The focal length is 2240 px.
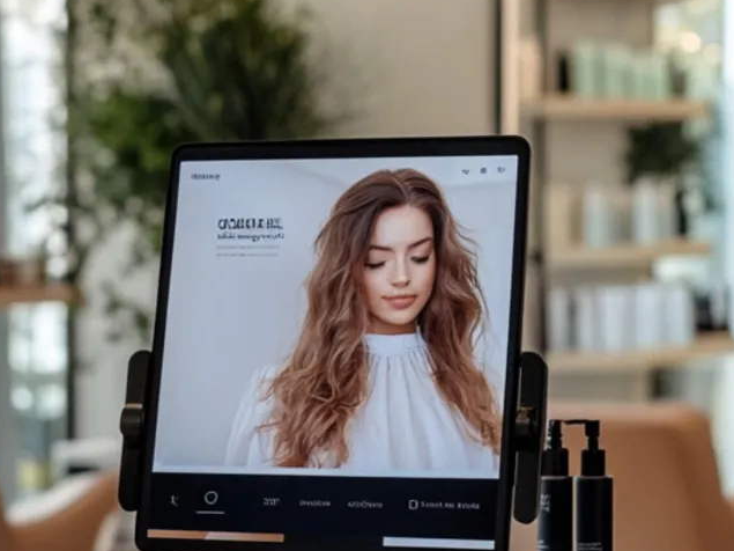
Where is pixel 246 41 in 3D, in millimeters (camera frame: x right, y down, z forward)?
(-348, -678, 6480)

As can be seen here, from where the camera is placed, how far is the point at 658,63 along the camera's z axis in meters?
6.42

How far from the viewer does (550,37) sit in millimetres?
6414

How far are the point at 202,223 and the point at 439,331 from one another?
0.26 metres

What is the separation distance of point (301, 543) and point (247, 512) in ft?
0.19

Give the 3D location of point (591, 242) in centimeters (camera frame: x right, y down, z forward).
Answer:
(63, -9, 638)

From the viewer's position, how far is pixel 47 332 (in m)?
7.54

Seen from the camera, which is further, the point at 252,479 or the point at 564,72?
the point at 564,72

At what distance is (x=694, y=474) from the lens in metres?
4.11

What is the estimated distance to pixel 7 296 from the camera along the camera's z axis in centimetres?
665

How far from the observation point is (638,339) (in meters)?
6.35

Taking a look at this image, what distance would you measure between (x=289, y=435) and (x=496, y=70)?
4.41 metres

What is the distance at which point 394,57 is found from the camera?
21.5ft

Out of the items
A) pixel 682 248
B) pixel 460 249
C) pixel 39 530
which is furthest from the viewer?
pixel 682 248

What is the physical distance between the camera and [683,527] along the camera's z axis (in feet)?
13.5

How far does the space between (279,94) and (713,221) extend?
1298mm

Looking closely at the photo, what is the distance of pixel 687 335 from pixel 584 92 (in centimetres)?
74

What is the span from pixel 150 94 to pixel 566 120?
1269 millimetres

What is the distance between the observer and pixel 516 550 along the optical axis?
396cm

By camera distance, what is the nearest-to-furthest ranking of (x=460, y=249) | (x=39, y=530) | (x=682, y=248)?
(x=460, y=249), (x=39, y=530), (x=682, y=248)

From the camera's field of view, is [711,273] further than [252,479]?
Yes

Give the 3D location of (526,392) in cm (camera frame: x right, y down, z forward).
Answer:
(14, 10, 198)
